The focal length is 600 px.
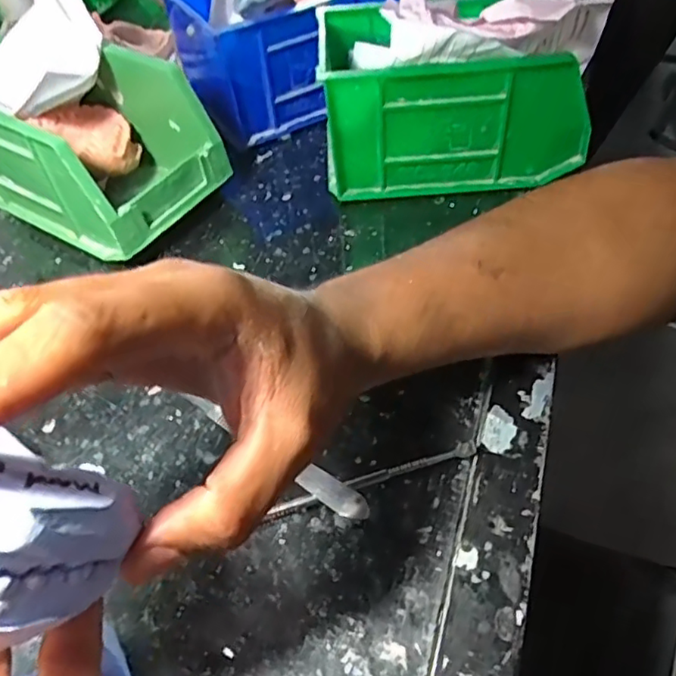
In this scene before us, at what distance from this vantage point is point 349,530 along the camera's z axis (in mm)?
266

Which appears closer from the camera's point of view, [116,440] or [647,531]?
[116,440]

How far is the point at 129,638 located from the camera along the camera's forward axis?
242mm

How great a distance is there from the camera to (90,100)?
0.438 m

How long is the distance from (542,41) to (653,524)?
100.8 centimetres

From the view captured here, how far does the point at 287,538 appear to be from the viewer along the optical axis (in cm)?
26.4

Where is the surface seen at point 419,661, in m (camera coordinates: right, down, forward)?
(0.032, 0.127, 0.228)

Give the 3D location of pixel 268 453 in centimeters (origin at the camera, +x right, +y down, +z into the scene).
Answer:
(-2.1, 3.6, 18.3)

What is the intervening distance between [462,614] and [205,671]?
105 mm

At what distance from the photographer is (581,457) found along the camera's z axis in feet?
3.750

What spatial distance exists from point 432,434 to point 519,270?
0.291ft

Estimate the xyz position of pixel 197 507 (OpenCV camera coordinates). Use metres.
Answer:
(-0.040, 0.049, 0.170)

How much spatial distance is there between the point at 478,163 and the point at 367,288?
0.190 meters

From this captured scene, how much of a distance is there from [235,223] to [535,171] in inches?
8.15

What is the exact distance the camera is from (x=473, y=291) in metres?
0.261

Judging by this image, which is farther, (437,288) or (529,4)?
(529,4)

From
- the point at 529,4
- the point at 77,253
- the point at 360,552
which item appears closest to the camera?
the point at 360,552

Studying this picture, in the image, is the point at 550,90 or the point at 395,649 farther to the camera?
the point at 550,90

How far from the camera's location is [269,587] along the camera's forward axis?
0.820 feet

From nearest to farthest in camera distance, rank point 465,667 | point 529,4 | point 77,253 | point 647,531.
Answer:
point 465,667 → point 529,4 → point 77,253 → point 647,531

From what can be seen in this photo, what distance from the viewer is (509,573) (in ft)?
0.808

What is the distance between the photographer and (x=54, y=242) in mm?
411

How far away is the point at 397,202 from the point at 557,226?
0.149 m
